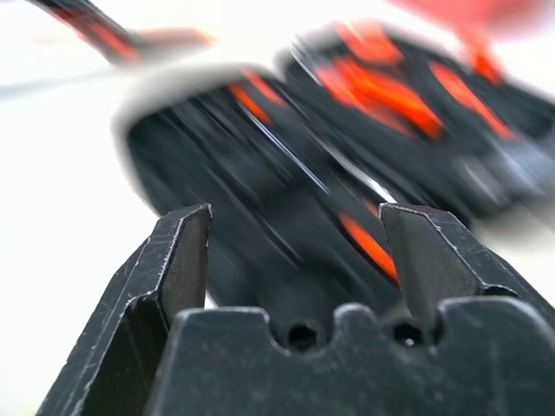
> Quick one: the point at column 218, row 116 nearer the lens than the point at column 170, row 176? Format: JSON
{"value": false}
> Estimate the distance between the camera and the point at column 439, row 280. I need it in cm. Format: JSON
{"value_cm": 7.2}
> For this image, determine the depth of the point at column 430, row 125. I need it in cm. Format: JSON
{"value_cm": 25.4}
> Are the camera and the point at column 461, row 140 less than 17 centimetres apart? Format: JSON
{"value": false}
> Report the point-to-point distance between the point at column 218, row 116 and the point at column 196, row 152. I need it in cm. Format: JSON
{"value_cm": 3.9}
> need distance the point at column 439, row 280 to the point at column 461, row 140
I need it in cm. Format: JSON
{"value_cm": 20.7}
> Could you estimate how far the point at column 196, row 152 is from the camera, in cm? Format: JSON
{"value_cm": 24.2}
> Work out how far the point at column 377, row 139 is from the camera's viewpoint. I need it in cm. Format: JSON
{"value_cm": 24.4}
